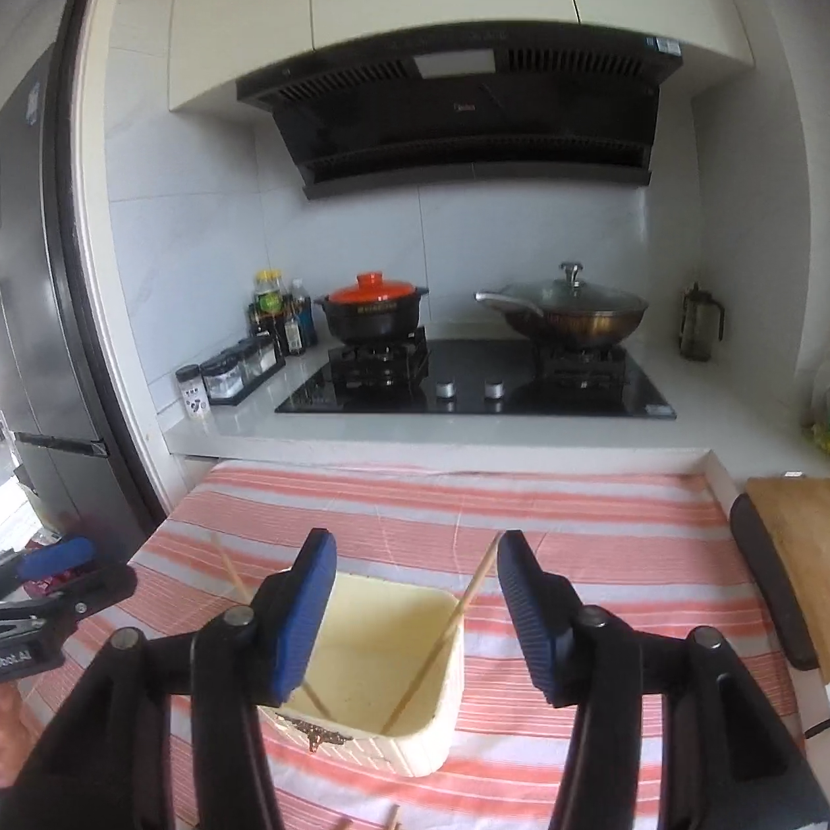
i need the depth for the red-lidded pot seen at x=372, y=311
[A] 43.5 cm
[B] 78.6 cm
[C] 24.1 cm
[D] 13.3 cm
[B]
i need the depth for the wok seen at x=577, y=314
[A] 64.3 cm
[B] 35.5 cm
[A]
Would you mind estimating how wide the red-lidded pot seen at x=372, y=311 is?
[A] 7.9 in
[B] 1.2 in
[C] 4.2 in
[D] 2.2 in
[A]
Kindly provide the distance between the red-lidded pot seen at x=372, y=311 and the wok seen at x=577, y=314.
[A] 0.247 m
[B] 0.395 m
[B]
